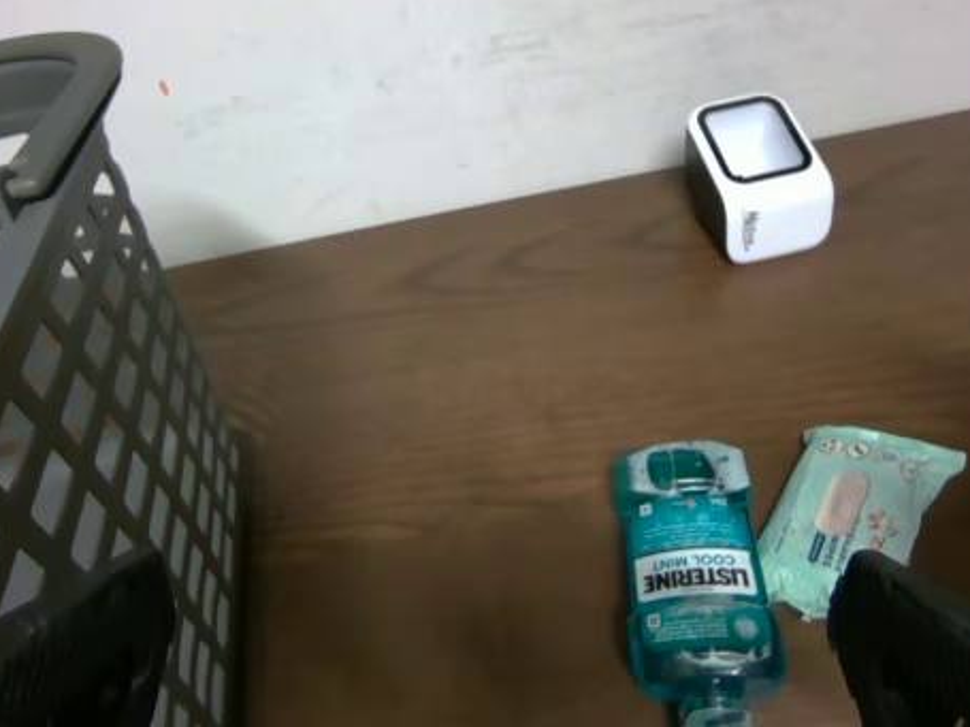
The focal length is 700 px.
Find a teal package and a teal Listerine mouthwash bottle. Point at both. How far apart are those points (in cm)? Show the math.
Teal package: pixel (870, 474), depth ≈ 37.4 cm
Teal Listerine mouthwash bottle: pixel (706, 644), depth ≈ 31.7 cm
Gap across the image ≈ 12.6 cm
Depth gap = 37.4 − 31.7 = 5.7 cm
Distance = √(gap across the image² + depth gap²) = √(12.6² + 5.7²) = 13.8 cm
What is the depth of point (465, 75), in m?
0.593
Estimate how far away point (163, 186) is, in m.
0.622
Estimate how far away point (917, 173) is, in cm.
61.2
